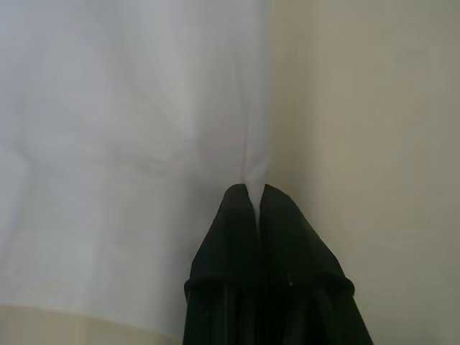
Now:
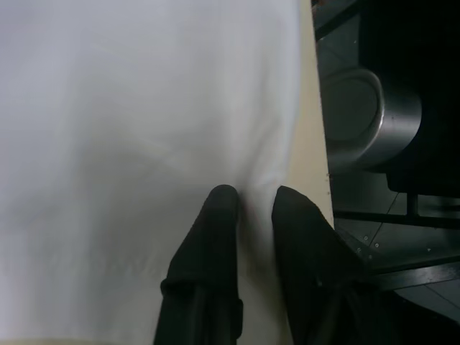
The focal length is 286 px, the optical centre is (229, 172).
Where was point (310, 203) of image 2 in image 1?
on the gripper
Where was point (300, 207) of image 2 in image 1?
on the gripper
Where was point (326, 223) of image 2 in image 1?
on the gripper
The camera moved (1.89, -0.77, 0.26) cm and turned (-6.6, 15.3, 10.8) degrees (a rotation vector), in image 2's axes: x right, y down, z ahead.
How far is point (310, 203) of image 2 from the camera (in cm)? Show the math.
Same point in image 1: it moves with the camera, so can't triangulate
Depth: about 7.6 cm
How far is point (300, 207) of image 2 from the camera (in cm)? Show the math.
Same point in image 1: it moves with the camera, so can't triangulate
Depth: about 7.6 cm
